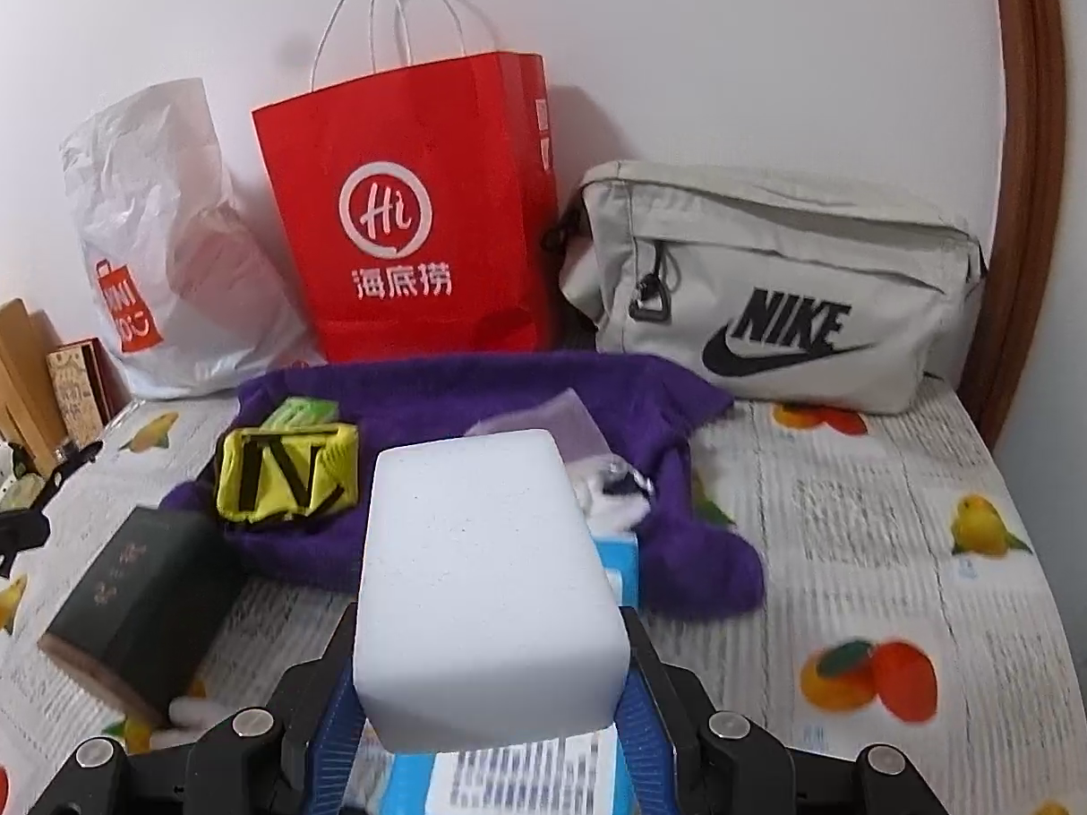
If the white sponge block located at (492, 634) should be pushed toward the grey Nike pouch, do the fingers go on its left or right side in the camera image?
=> Left
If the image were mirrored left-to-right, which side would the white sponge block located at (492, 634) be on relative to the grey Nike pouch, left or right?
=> Right
